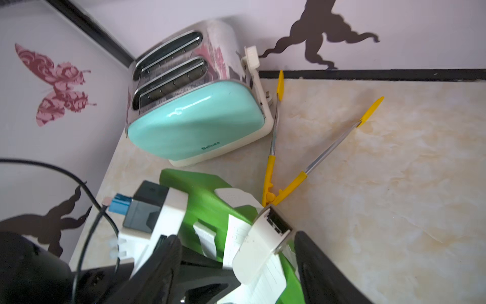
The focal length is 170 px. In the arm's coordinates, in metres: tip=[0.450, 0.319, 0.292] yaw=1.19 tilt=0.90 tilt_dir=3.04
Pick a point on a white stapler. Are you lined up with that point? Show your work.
White stapler: at (262, 245)
Spot straight below the gripper: (257, 238)
Error right in the picture ≈ 0.004 m
Error up in the picture ≈ -0.004 m
Picture right, in the arm's axes = (cos(yaw), sin(yaw)) = (cos(1.19), sin(1.19)) = (0.372, 0.928)
Picture up, in the arm's axes = (-sin(yaw), cos(yaw)) = (-0.928, 0.372)
Move = error right × picture right + error up × picture up = 0.004 × (0.372, 0.928) + (-0.004) × (-0.928, 0.372) = (0.005, 0.002) m
Target = tip + move = (0.450, 0.319) + (0.005, 0.002) = (0.455, 0.321) m
Length of the move = √(0.005² + 0.002²) = 0.005 m
Lined up (within 0.02 m)? 0.005 < 0.02, so yes
